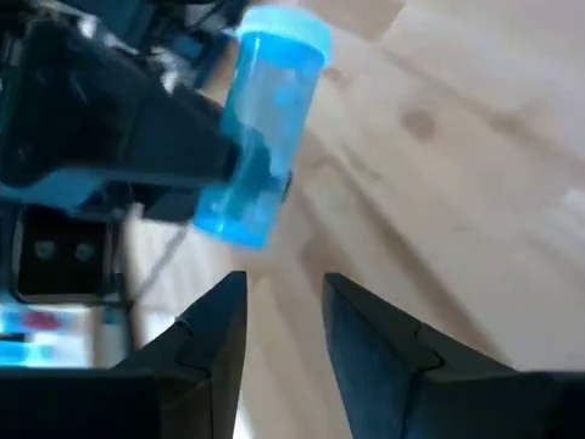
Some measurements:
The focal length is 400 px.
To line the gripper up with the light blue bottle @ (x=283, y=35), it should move 0 cm left and 7 cm up.
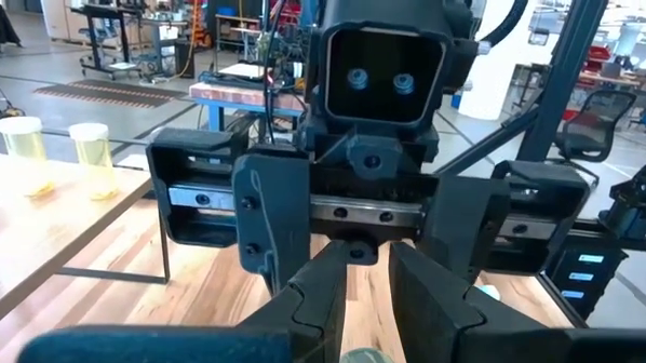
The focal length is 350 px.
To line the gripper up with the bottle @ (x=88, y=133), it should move 22 cm left and 1 cm up.
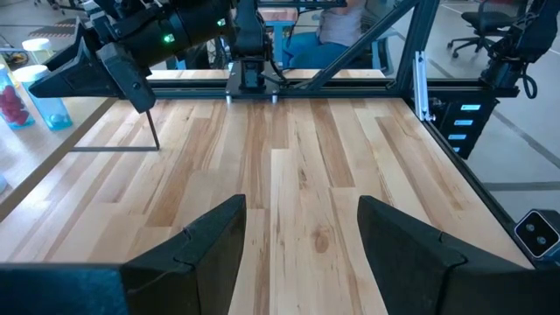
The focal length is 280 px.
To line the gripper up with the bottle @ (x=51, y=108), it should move 25 cm left and 1 cm up.
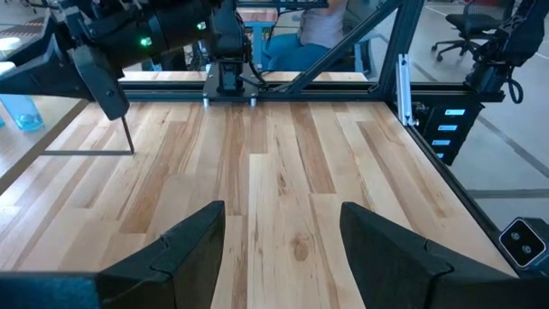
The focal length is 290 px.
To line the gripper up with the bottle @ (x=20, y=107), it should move 25 cm left and 1 cm up.
